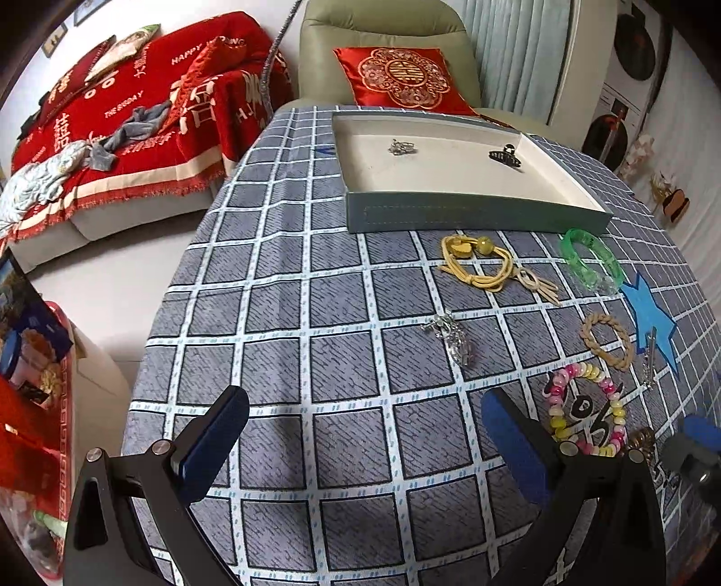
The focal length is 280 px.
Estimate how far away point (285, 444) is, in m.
0.12
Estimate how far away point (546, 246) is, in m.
0.20
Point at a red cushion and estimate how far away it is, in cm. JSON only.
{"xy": [384, 76], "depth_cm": 66.3}
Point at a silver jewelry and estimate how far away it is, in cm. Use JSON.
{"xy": [444, 326], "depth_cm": 15.4}
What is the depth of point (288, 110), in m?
0.40
